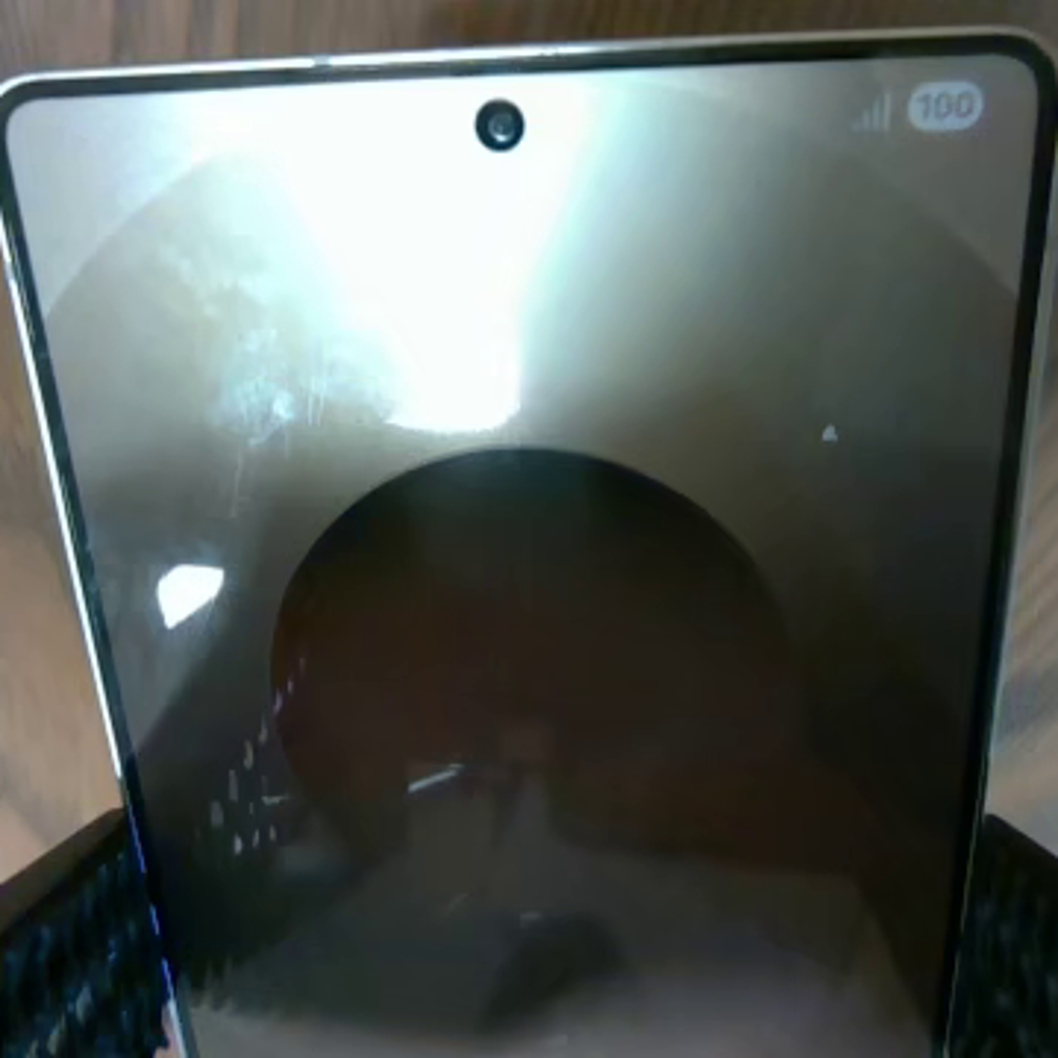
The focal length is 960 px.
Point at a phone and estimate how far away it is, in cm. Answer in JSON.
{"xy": [530, 333], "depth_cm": 7.3}
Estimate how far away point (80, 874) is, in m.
0.083
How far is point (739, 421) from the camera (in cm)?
7.5
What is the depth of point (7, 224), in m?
0.072
